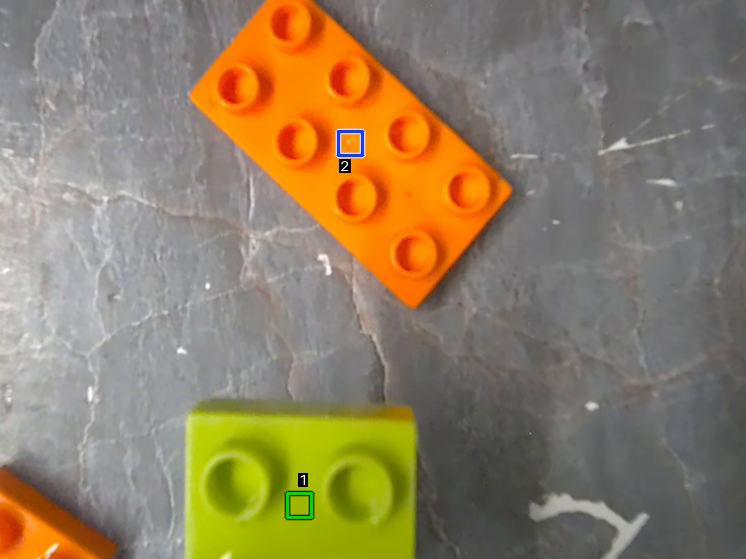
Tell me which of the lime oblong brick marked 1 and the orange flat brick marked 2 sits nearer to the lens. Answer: lime oblong brick
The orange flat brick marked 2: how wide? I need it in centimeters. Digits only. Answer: 3.1
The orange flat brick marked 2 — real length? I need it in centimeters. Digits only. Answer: 6.3
